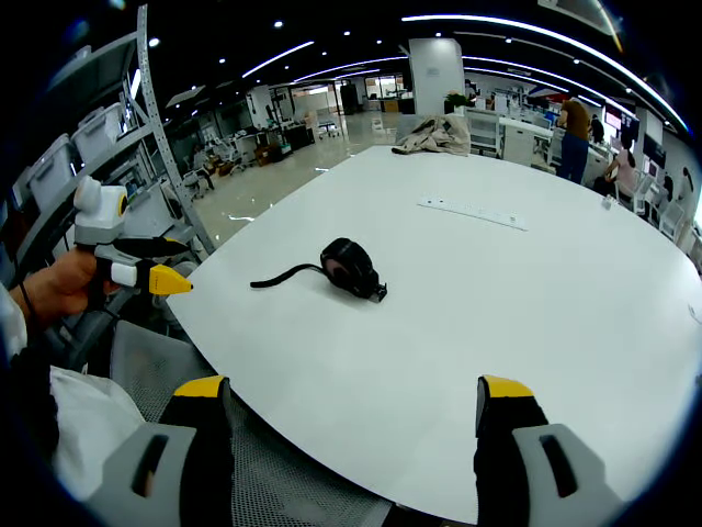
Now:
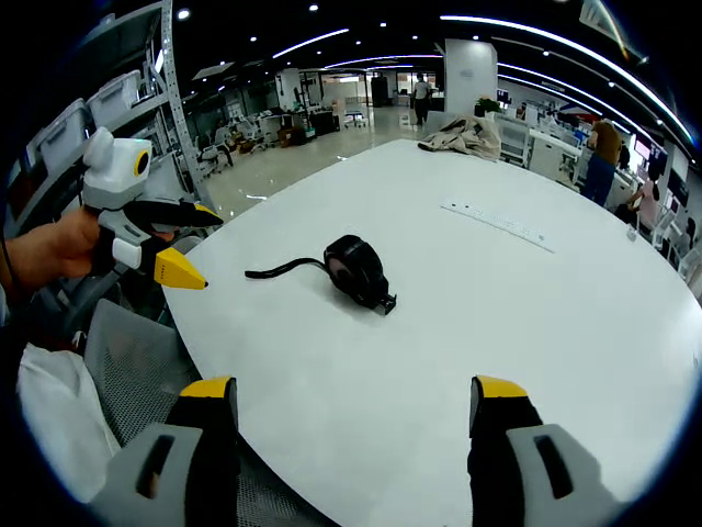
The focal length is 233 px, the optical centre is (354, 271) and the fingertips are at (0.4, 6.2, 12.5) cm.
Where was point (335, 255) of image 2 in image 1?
[330, 256]
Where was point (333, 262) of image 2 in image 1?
[330, 262]
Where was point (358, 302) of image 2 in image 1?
[354, 294]
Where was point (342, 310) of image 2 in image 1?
[342, 304]
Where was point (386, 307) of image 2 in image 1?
[379, 295]
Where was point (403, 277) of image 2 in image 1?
[394, 270]
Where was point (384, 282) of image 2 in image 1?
[374, 274]
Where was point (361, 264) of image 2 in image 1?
[354, 260]
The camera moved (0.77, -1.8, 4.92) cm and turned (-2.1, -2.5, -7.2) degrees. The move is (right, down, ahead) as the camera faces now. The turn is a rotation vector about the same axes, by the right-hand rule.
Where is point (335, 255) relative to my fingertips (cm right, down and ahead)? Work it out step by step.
Same point in image 1: (330, 256)
Lens distortion: small
With the camera's turn undone = (330, 256) rotated by (2.1, 2.5, 7.2) degrees = (343, 245)
Shift in y = 245 - 255 = -10 px
Pixels from centre = 245 - 271 = -26 px
Depth = (focal length × move down - pixels from centre × move ahead) / shift = (233 × (-1.8) - (-26) × 4.92) / (-10) = (-419.4 - (-127.92)) / (-10) = -291.48 / (-10) = 29.1 cm
Right of the camera = (x - centre x) × depth / focal length = (335 - 354) × 29.1 / 233 = -2.4 cm
Down from the camera = (y - centre y) × depth / focal length = (255 - 271) × 29.1 / 233 = -2.0 cm
Offset = (right, down, depth) - fingertips = (-2.4, -2.0, 29.1) - (0.4, 6.2, 12.5) = (-2.8, -8.2, 16.6) cm
Between the fingers? no
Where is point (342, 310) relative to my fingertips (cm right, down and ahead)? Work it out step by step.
Same point in image 1: (342, 304)
Lens distortion: small
With the camera's turn undone = (342, 304) rotated by (2.1, 2.5, 7.2) degrees = (349, 294)
Shift in y = 294 - 310 = -16 px
Pixels from centre = 294 - 271 = 23 px
Depth = (focal length × move down - pixels from centre × move ahead) / shift = (233 × (-1.8) - 23 × 4.92) / (-16) = (-419.4 - 113.16) / (-16) = -532.56 / (-16) = 33.3 cm
Right of the camera = (x - centre x) × depth / focal length = (342 - 354) × 33.3 / 233 = -1.7 cm
Down from the camera = (y - centre y) × depth / focal length = (310 - 271) × 33.3 / 233 = 5.6 cm
Offset = (right, down, depth) - fingertips = (-1.7, 5.6, 33.3) - (0.4, 6.2, 12.5) = (-2.1, -0.6, 20.8) cm
Between the fingers? no
